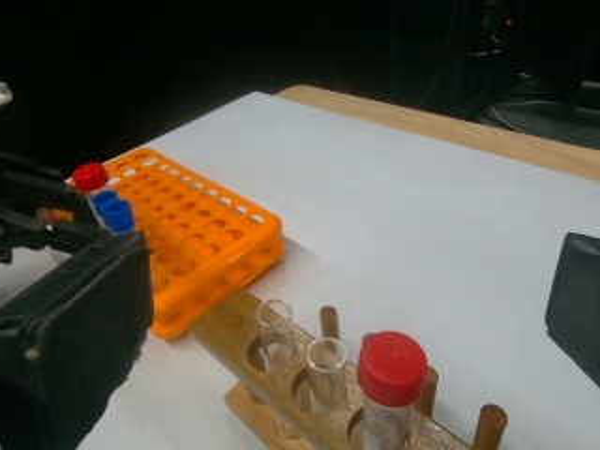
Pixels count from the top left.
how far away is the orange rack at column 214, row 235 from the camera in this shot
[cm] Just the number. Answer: 32.3
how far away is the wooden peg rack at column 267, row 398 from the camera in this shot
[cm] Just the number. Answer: 17.3
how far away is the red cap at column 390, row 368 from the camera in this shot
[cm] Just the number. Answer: 12.0
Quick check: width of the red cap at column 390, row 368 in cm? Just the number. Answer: 2.0
